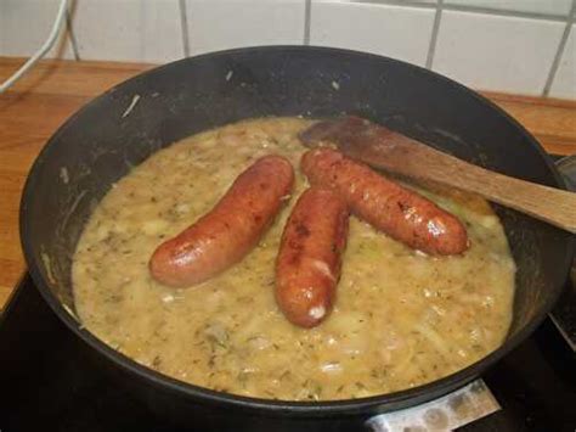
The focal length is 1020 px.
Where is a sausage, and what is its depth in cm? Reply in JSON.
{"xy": [387, 203], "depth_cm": 55.0}
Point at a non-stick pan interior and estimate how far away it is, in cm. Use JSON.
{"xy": [259, 96], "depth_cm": 64.8}
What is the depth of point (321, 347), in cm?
51.9
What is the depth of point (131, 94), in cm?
59.2
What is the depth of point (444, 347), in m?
0.53
